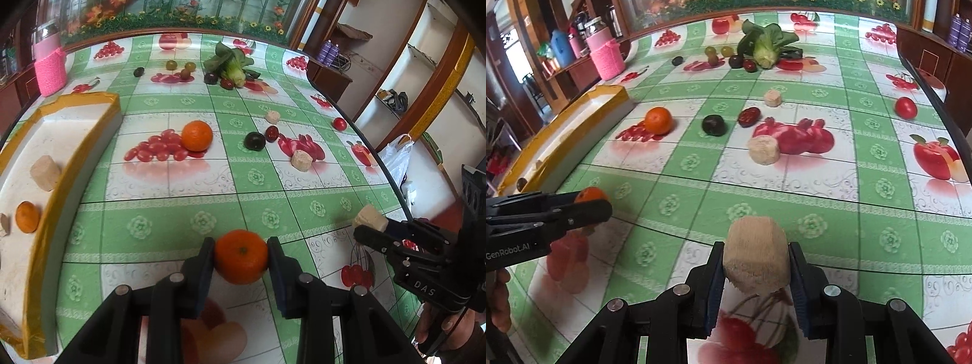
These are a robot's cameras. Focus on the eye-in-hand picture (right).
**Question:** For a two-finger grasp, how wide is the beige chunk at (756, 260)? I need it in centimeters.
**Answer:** 3.2

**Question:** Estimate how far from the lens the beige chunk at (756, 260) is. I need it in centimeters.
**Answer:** 9.9

